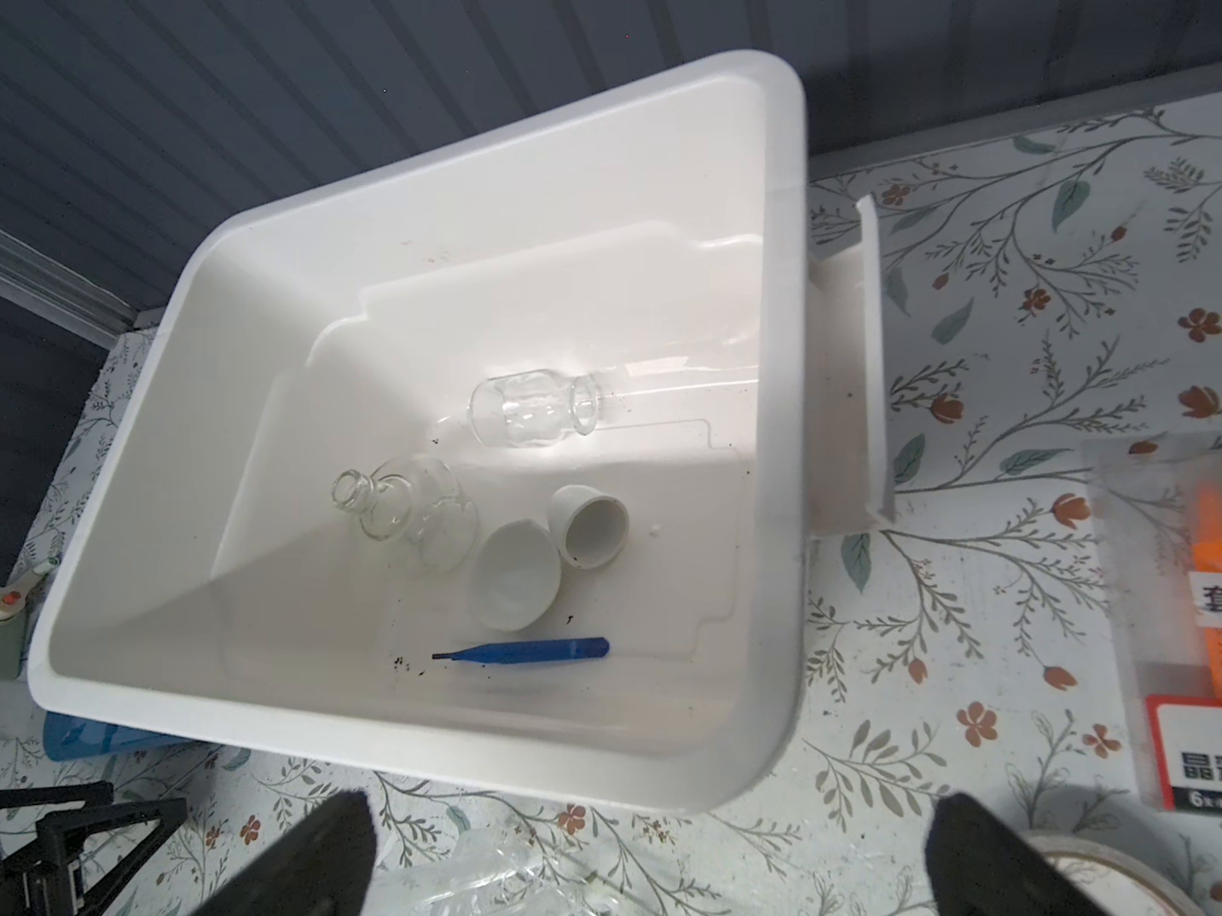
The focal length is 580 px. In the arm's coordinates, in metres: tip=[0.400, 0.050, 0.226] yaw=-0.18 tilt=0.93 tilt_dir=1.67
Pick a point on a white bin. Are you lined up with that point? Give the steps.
White bin: at (784, 444)
Going straight down, the gripper lands at: (708, 809)
Error right in the picture: about 0.026 m
Error up in the picture: about 0.081 m
Picture right, in the arm's axes = (cos(yaw), sin(yaw)) = (cos(-0.18), sin(-0.18)) = (0.984, -0.179)
Picture up, in the arm's axes = (-sin(yaw), cos(yaw)) = (0.179, 0.984)
Move = error right * picture right + error up * picture up = 0.026 * (0.984, -0.179) + 0.081 * (0.179, 0.984) = (0.040, 0.075) m
New position = tip + move = (0.400, 0.050) + (0.040, 0.075) = (0.440, 0.125) m
Distance to move = sqrt(0.040^2 + 0.075^2) = 0.085 m
Lined up (within 0.02 m)? 0.085 >= 0.02, so no
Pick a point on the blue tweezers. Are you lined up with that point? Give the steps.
Blue tweezers: at (526, 651)
Going straight down, the gripper lands at: (708, 809)
Error right in the picture: about -0.149 m
Error up in the picture: about 0.069 m
Picture right, in the arm's axes = (cos(yaw), sin(yaw)) = (cos(-0.18), sin(-0.18)) = (0.984, -0.179)
Picture up, in the arm's axes = (-sin(yaw), cos(yaw)) = (0.179, 0.984)
Move = error right * picture right + error up * picture up = -0.149 * (0.984, -0.179) + 0.069 * (0.179, 0.984) = (-0.134, 0.095) m
New position = tip + move = (0.400, 0.050) + (-0.134, 0.095) = (0.266, 0.145) m
Distance to move = sqrt((-0.134)^2 + 0.095^2) = 0.164 m
Lined up (within 0.02 m)? 0.164 >= 0.02, so no
